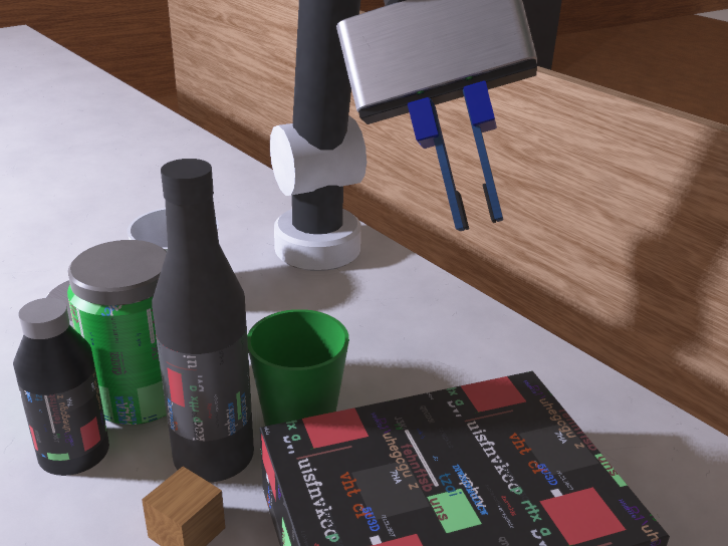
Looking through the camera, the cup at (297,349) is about 611 mm away.
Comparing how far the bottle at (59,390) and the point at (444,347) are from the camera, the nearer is the bottle at (59,390).
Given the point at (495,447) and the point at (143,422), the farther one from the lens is the point at (143,422).
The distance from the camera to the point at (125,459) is 580 mm.
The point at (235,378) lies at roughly 528 mm from the camera.
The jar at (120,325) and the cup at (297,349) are 135 mm apart.
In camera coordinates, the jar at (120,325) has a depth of 555 mm.
